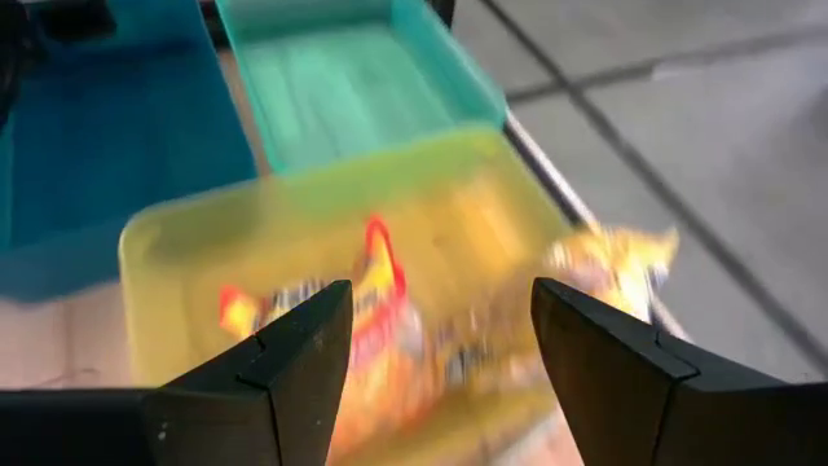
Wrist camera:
Does reaching the teal bin seen at <364, 79> mean moving the hand left or right?
(A) right
(B) left
-> B
The blue bin seen at <124, 140>: lateral and vertical shift needed to align the TCP?
(A) right 10.1in, up 0.1in
(B) left 10.1in, up 0.1in
-> B
By how much should the gripper move forward to bring its tips level with the teal bin seen at <364, 79>?
(A) 2.9in
(B) 13.9in
(C) 4.8in
(D) 8.2in
-> B
